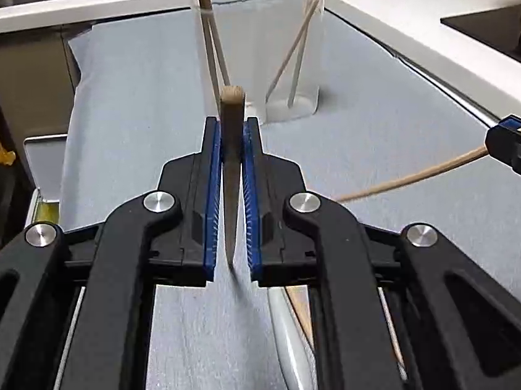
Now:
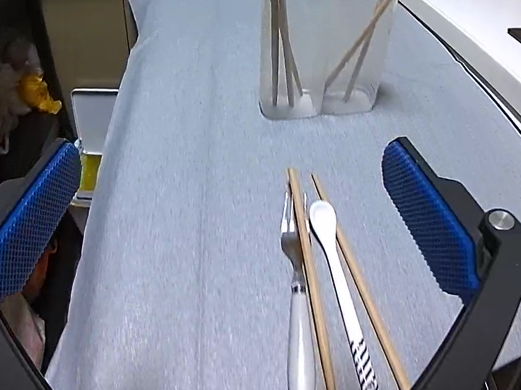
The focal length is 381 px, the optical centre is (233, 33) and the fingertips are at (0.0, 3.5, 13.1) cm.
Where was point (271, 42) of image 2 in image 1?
[207, 60]
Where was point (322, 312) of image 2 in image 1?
[300, 297]
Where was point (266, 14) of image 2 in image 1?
[201, 36]
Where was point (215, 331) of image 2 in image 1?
[199, 335]
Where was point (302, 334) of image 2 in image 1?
[284, 324]
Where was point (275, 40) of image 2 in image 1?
[211, 57]
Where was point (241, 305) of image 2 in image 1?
[218, 307]
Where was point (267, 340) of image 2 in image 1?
[251, 336]
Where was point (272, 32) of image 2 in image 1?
[207, 50]
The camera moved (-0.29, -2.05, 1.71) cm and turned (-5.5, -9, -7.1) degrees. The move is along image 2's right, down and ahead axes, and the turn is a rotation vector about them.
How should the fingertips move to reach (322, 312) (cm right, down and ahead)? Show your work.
Match in image 1: (300, 297)
Lens distortion: too large to triangulate
Estimated depth ≈ 21.0 cm
Right of the camera ≈ 6.3 cm
Down from the camera ≈ 19.7 cm
Offset = (right, down, depth) - fingertips = (6.3, 19.7, 21.0) - (0.0, 3.5, 13.1) = (6.3, 16.2, 7.9) cm
Is that point where the fingertips would close? no
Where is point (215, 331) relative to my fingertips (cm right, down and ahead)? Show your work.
Match in image 1: (199, 335)
Lens distortion: too large to triangulate
Estimated depth ≈ 20.2 cm
Right of the camera ≈ -1.2 cm
Down from the camera ≈ 20.6 cm
Offset = (right, down, depth) - fingertips = (-1.2, 20.6, 20.2) - (0.0, 3.5, 13.1) = (-1.2, 17.1, 7.1) cm
Is that point where the fingertips would close? no
